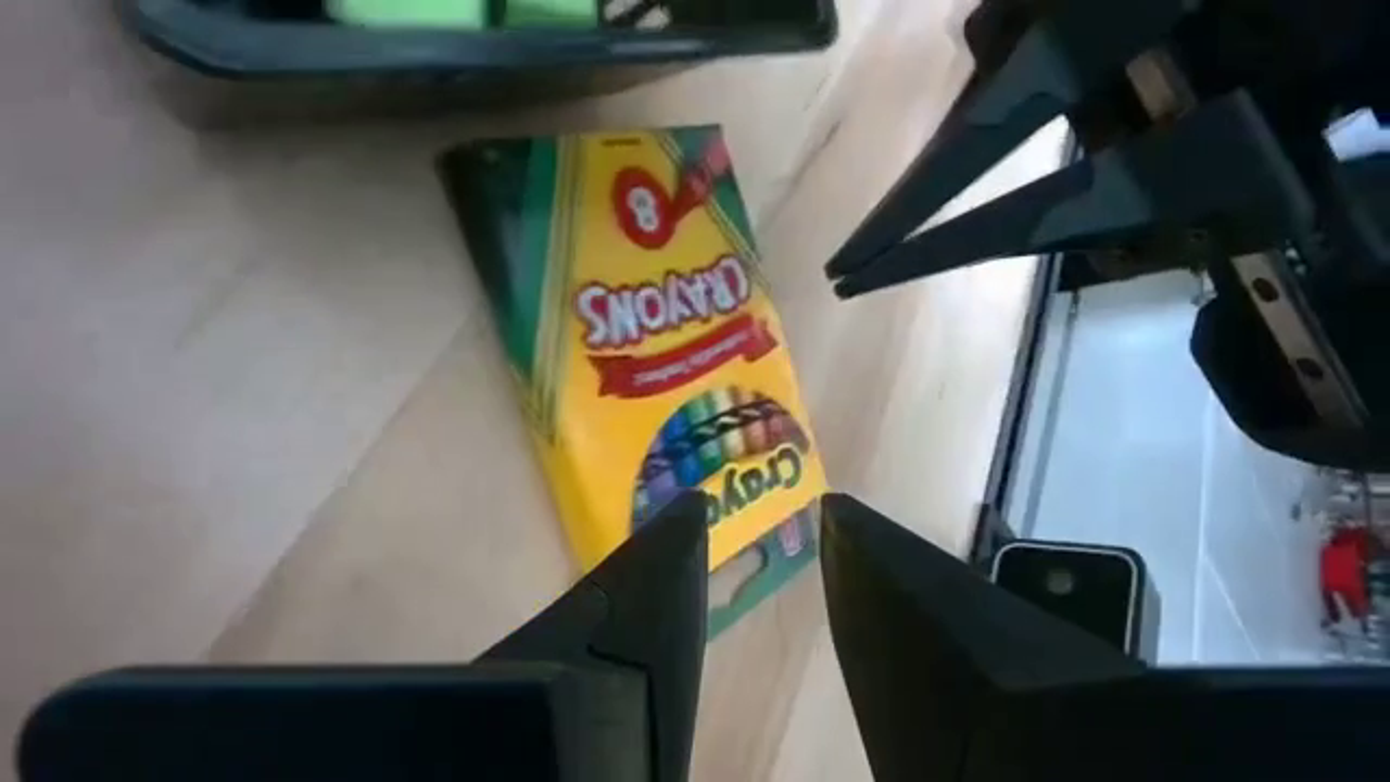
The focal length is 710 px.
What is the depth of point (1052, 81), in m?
0.133
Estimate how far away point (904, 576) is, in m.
0.075
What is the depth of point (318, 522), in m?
0.111
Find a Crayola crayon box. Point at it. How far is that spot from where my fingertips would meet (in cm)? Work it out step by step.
Where the fingertips would meet: pixel (766, 520), depth ≈ 11.0 cm
Crayola crayon box: pixel (600, 216), depth ≈ 14.3 cm
Ahead = object depth - fingertip depth = 14.3 - 11.0 = 3.3 cm
Right of the fingertips ≈ -3.1 cm
Down from the fingertips ≈ -5.6 cm
Distance = √(ahead² + right² + down²) = √(3.3² + (-3.1)² + (-5.6)²) = 7.2 cm
